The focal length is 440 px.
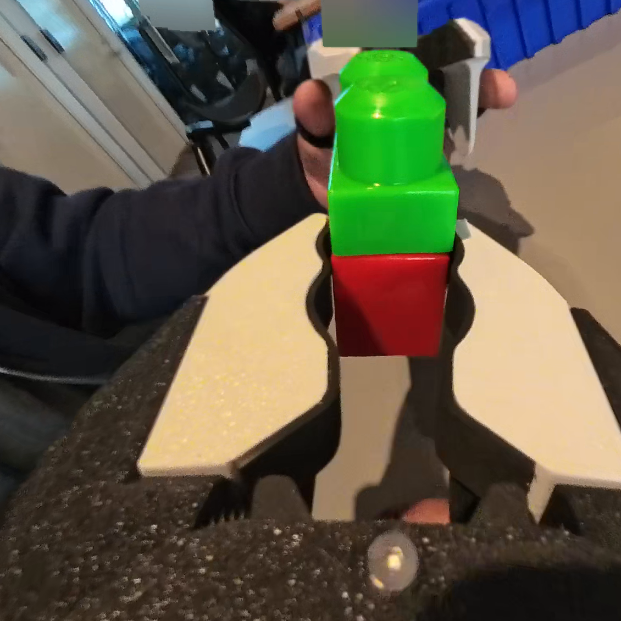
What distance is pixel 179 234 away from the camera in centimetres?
38.3

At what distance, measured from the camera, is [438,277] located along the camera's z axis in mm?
114

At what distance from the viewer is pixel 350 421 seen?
0.245 metres

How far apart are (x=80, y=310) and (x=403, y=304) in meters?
0.383

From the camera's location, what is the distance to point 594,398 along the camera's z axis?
7.0 centimetres

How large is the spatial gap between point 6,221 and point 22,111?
9.071ft

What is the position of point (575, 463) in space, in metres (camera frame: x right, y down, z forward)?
(0.039, 0.022, 0.062)

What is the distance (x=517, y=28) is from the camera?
0.387m

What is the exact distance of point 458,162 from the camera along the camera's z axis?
0.350 m

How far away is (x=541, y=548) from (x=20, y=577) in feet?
0.197

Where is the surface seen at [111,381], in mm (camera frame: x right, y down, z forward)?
(-32, 11, 84)

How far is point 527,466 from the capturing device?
2.49 inches

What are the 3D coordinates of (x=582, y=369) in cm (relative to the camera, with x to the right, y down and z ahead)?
(4.9, 1.0, 7.4)

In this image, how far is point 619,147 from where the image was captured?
0.846 ft

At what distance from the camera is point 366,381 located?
25.6 cm
